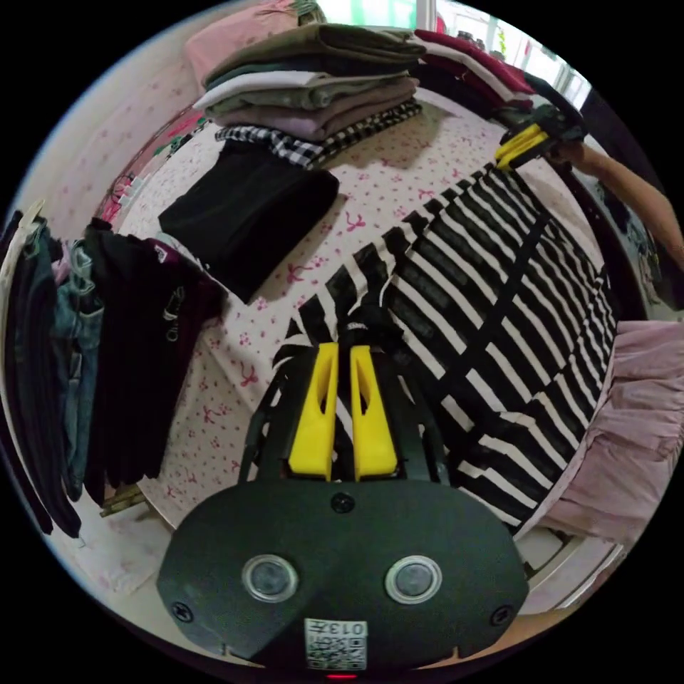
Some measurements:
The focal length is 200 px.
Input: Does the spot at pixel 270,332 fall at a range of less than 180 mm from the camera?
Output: No.
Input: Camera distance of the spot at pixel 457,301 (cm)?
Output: 23.8 cm, roughly.
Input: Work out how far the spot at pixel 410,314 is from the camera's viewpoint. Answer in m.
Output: Depth: 0.243 m.
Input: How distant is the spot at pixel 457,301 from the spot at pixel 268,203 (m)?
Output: They're about 0.266 m apart.
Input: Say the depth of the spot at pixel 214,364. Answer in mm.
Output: That's 266 mm.
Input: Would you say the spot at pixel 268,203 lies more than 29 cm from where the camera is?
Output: No.
